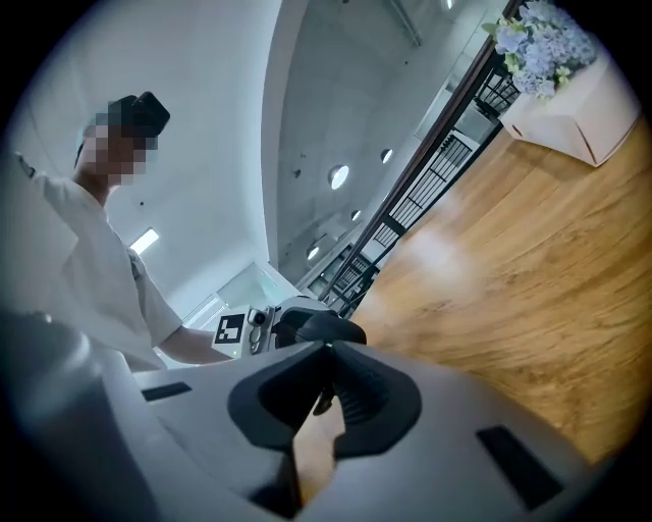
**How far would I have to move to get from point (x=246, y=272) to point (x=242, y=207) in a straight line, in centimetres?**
Going straight from point (x=246, y=272) to point (x=242, y=207) covers 120.3 cm.

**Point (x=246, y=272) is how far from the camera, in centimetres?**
The camera is separated from point (x=246, y=272) by 268.0 cm.

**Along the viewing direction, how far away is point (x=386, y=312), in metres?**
The z-distance from the camera to point (x=386, y=312) is 0.333 m.

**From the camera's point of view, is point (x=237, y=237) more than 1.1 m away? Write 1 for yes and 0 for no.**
1

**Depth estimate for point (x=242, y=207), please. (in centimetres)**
From the lens, point (x=242, y=207) is about 208.6 cm away.

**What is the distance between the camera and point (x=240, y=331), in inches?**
From where the picture was taken, point (x=240, y=331) is about 8.1 in away.

